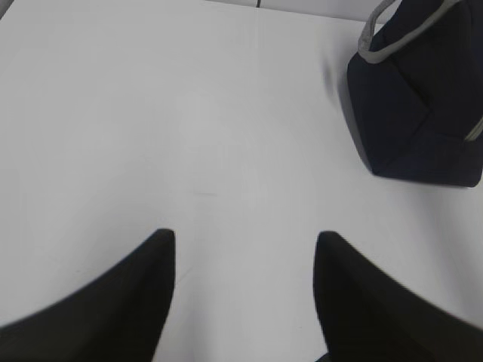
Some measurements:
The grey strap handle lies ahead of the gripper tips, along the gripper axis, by 41.0 centimeters.
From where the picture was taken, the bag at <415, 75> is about 42.9 centimeters away.
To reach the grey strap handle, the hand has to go right.
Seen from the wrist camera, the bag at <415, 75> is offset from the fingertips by 19.5 centimeters right.
